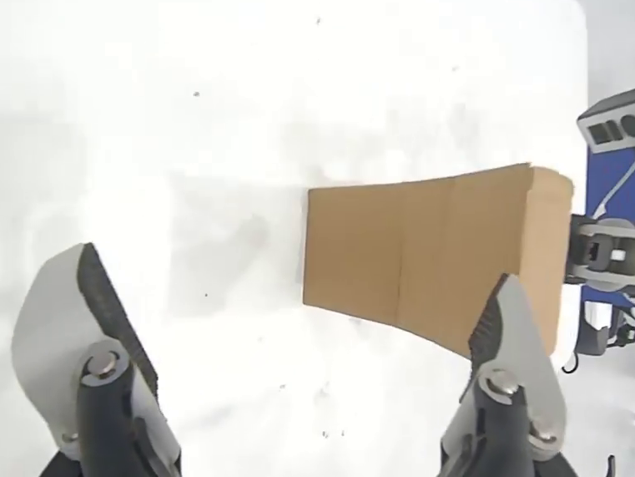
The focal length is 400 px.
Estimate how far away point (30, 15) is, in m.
0.158
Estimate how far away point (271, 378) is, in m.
0.267
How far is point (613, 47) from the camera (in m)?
2.991
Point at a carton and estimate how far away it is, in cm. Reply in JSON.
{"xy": [427, 249], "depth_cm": 20.6}
